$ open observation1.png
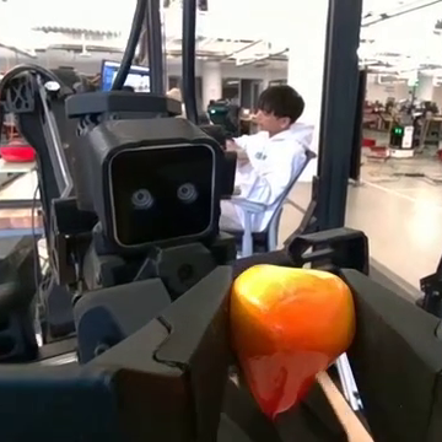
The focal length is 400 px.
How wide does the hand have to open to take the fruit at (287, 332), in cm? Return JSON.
{"estimate_cm": 2.8}
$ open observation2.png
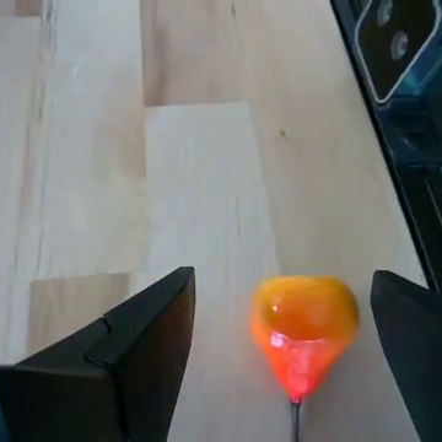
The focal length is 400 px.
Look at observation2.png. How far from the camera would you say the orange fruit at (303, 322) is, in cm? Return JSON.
{"estimate_cm": 10.5}
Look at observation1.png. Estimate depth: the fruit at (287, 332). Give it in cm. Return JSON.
{"estimate_cm": 8.4}
